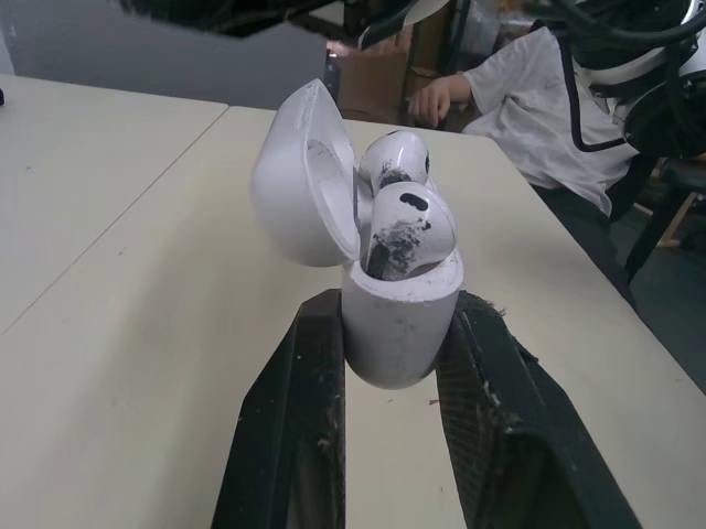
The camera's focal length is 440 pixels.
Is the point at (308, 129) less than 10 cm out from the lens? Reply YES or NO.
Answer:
YES
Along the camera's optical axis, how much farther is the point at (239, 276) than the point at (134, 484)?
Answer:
11.8 cm
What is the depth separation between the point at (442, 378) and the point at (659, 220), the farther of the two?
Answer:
82.5 cm
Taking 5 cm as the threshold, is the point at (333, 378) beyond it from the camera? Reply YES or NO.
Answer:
YES
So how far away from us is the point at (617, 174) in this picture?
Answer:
96.1 cm
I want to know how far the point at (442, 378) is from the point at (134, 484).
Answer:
15.5 cm
